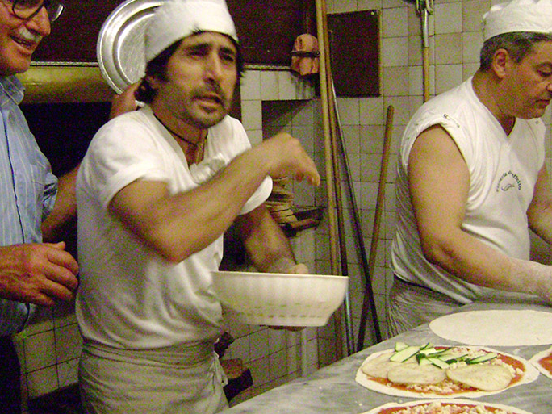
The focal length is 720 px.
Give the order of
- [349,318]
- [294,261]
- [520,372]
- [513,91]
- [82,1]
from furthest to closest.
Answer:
[349,318] → [82,1] → [513,91] → [294,261] → [520,372]

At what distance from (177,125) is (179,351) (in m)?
0.59

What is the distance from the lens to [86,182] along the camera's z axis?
1800 mm

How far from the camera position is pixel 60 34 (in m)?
2.89

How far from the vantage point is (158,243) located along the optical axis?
1564 millimetres

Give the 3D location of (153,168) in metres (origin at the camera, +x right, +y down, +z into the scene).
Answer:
(-0.28, -0.09, 1.64)

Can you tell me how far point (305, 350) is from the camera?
4487 mm

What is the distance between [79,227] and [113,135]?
0.32 meters

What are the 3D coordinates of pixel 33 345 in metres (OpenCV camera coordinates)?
(-0.95, 0.54, 2.82)

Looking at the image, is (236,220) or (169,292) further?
(236,220)

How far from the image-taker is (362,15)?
4208 millimetres

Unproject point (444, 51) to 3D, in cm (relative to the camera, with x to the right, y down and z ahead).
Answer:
(91, -84, 395)

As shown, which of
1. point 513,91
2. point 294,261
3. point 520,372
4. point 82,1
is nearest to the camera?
point 520,372

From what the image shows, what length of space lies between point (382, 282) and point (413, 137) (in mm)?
2014

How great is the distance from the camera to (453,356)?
1.75 m

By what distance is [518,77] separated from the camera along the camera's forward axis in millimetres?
2513

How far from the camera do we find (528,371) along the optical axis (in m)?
1.68

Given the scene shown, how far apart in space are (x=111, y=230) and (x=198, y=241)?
12.4 inches

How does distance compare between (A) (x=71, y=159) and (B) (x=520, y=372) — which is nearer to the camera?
(B) (x=520, y=372)

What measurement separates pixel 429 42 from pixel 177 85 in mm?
2479

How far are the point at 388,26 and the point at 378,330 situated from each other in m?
1.75

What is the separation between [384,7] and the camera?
4154mm

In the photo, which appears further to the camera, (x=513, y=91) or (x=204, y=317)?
(x=513, y=91)
